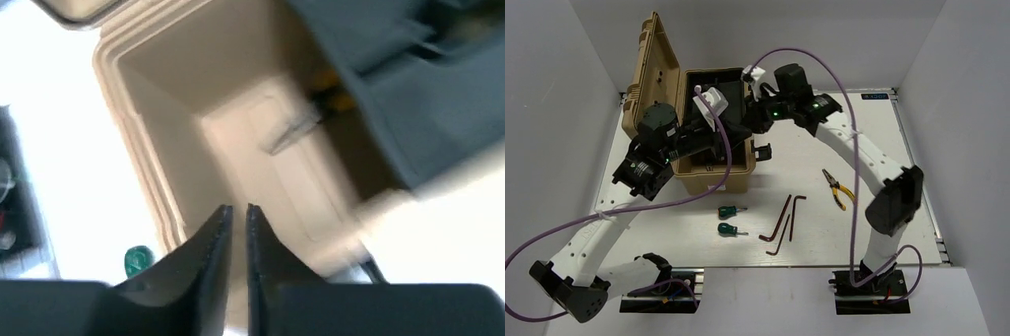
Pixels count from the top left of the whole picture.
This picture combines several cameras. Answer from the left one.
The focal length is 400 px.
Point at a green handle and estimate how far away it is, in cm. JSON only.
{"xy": [137, 260], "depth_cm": 43.1}
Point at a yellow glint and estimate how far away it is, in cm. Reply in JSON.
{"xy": [332, 96], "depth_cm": 42.3}
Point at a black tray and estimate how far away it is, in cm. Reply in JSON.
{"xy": [439, 33], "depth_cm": 28.0}
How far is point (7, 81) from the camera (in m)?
0.55
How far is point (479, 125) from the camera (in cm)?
26.6
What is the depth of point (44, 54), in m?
0.54
